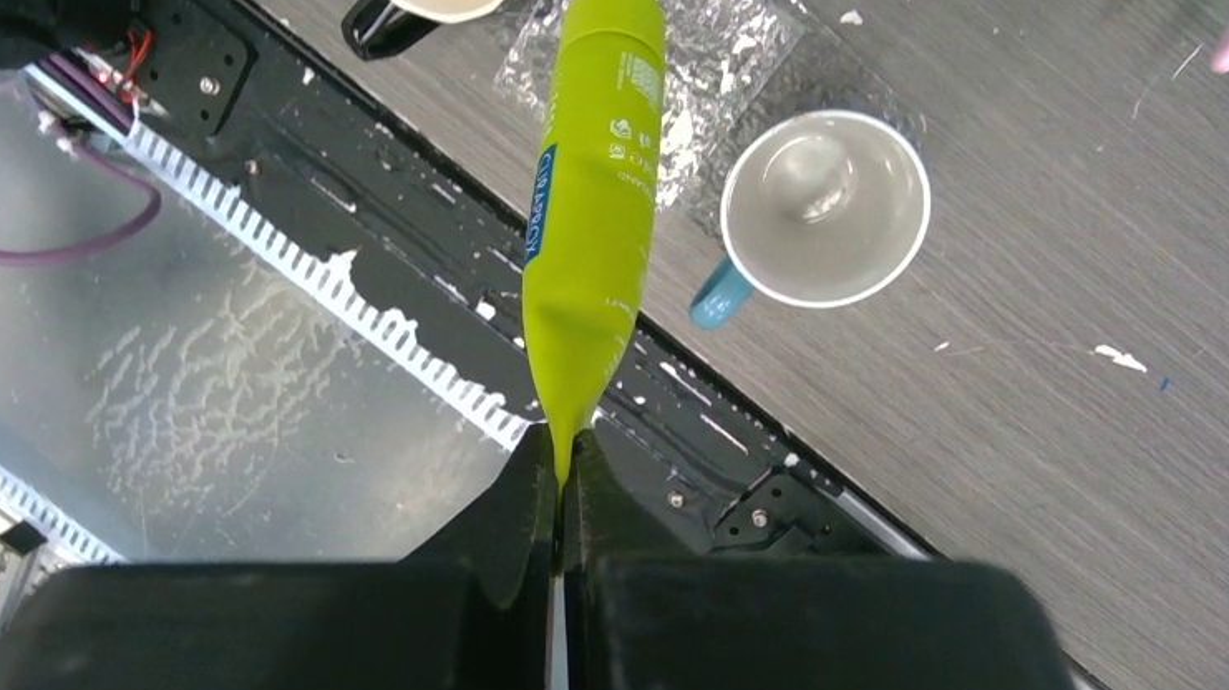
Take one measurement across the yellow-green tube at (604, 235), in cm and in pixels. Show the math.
Physical size ≈ 2.7 cm
Edges: (527, 225), (649, 242)
Size in pixels = √((649 - 527)² + (242 - 225)²) = 123 px
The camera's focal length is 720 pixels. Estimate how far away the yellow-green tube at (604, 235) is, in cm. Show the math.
Depth = focal length · physical size / size in pixels = 720 · 2.7 / 123 = 15.8 cm
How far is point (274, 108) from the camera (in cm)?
44.8
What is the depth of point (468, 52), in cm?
40.9
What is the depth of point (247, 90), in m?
0.45
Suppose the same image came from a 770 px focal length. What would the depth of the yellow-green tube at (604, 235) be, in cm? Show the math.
Depth = focal length · physical size / size in pixels = 770 · 2.7 / 123 = 16.9 cm
